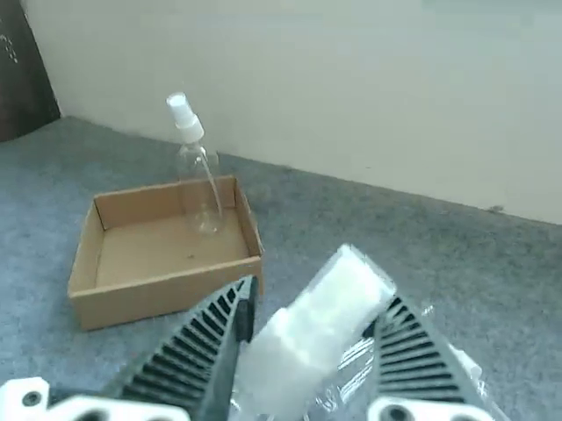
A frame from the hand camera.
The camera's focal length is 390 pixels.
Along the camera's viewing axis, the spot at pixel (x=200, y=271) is 0.33 m out.
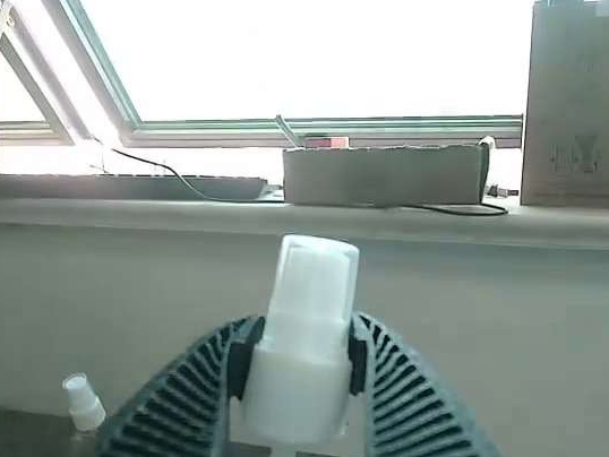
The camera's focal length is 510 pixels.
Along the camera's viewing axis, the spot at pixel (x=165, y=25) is 0.90 m out.
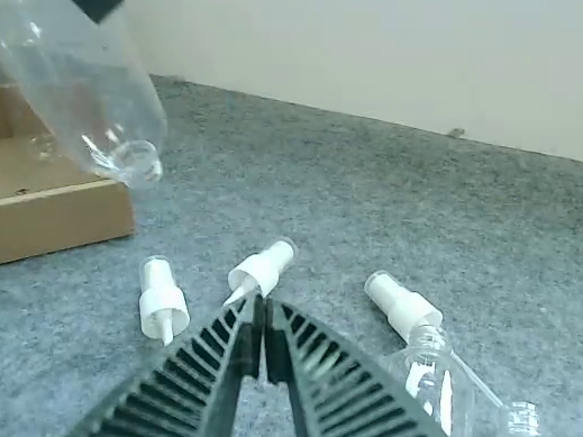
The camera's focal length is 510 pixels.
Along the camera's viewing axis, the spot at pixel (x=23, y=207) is 0.27 m out.
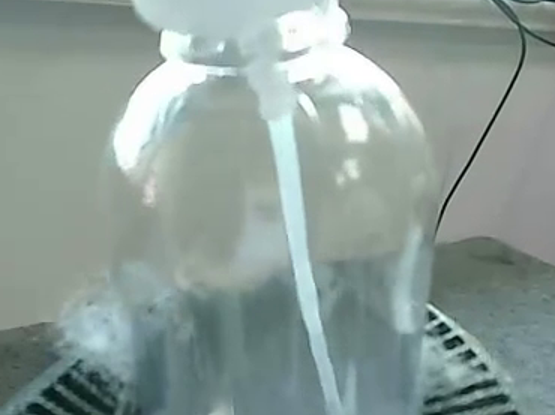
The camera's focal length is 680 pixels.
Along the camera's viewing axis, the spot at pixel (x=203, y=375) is 0.10 m out.
